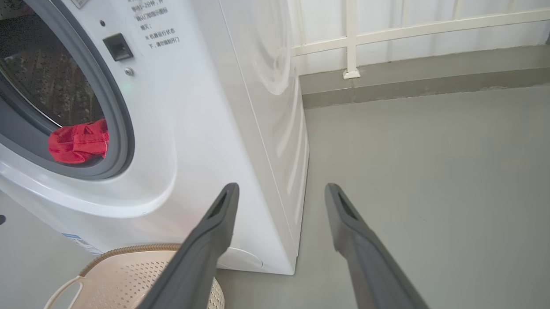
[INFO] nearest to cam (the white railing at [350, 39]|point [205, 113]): point [205, 113]
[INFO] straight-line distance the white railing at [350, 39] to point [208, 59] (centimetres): 86
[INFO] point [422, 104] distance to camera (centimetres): 78
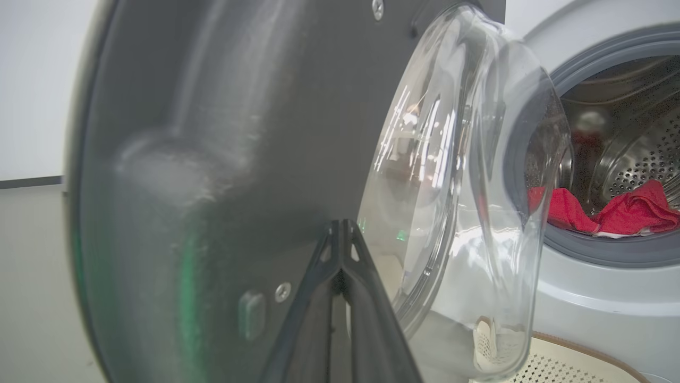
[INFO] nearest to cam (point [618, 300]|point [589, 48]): point [589, 48]
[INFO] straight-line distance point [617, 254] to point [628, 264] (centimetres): 2
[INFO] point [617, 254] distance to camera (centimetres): 38
